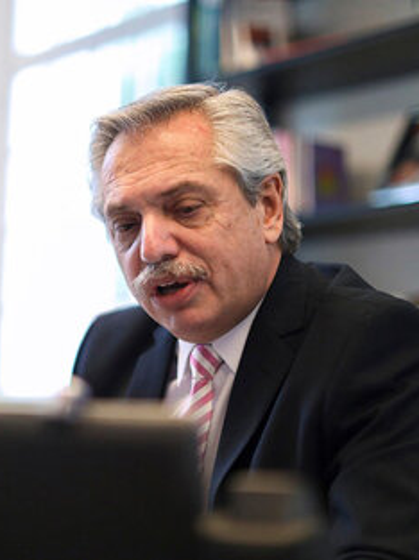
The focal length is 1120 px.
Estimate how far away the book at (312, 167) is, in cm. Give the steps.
Edge pixels: (290, 130), (307, 214)
True span ≈ 26.1 cm
Apparent span = sqrt((307 - 290)^2 + (214 - 130)^2) = 86 px
Distance = focal length * true span / apparent span = 1120 * 26.1 / 86 = 339.9 cm
